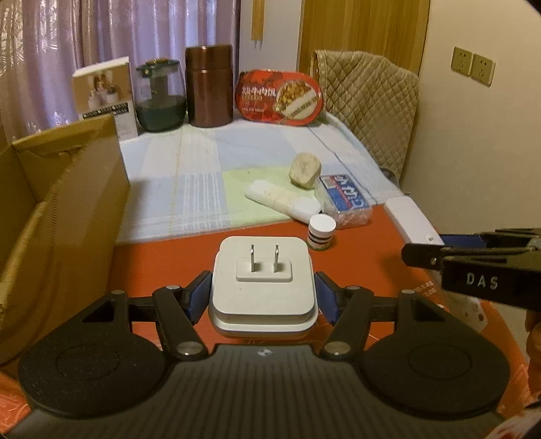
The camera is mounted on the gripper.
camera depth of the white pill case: 331 millimeters.
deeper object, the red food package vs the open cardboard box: The red food package.
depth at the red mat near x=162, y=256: 271 millimeters.
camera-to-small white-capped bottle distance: 273 millimeters.
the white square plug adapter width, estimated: 51 millimeters.
